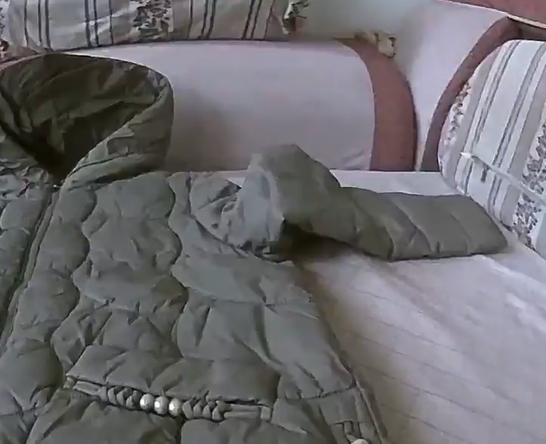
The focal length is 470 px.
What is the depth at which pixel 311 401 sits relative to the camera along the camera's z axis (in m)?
0.278

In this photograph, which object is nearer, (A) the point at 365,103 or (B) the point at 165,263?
(B) the point at 165,263

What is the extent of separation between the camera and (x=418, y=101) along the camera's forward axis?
2.928 ft

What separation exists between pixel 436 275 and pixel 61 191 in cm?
48.5

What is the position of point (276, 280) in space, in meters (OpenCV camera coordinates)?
(0.003, 0.050, 0.395)

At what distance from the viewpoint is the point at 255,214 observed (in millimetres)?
468

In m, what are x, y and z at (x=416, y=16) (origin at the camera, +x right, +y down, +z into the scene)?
(0.333, -0.514, 1.015)

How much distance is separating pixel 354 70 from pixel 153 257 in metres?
0.576

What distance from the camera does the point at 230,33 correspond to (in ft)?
2.671

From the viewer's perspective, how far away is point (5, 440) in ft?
0.734

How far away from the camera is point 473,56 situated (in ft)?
2.657

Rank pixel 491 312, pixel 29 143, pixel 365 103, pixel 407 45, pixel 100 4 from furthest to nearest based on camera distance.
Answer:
pixel 407 45, pixel 365 103, pixel 100 4, pixel 29 143, pixel 491 312

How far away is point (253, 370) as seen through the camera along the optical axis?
302mm

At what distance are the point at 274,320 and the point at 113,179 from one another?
1.220 ft

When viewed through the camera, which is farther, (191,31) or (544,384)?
(191,31)

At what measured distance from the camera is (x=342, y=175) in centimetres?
80.5

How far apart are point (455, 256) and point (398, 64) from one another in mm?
587

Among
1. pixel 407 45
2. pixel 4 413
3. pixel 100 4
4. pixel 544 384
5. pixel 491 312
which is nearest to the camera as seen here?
pixel 4 413

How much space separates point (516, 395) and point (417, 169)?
629mm

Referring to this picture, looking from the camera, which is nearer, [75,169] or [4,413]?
[4,413]

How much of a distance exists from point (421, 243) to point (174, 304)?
1.033 feet

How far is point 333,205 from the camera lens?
0.505m

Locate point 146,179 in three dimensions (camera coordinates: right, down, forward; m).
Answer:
(-0.169, -0.062, 0.615)
